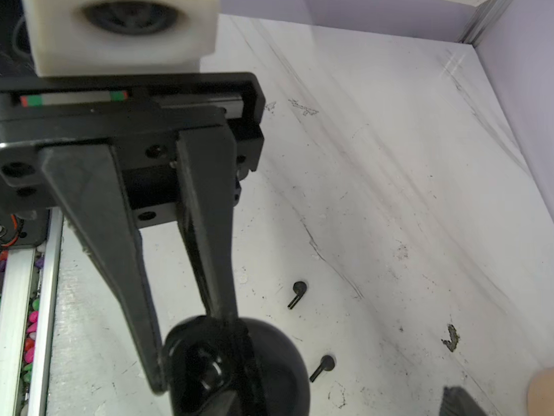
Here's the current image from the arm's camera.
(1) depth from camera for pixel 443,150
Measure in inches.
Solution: 21.2in.
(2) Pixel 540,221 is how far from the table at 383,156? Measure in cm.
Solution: 29.8cm.
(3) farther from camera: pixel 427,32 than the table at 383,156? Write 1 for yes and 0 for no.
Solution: 1
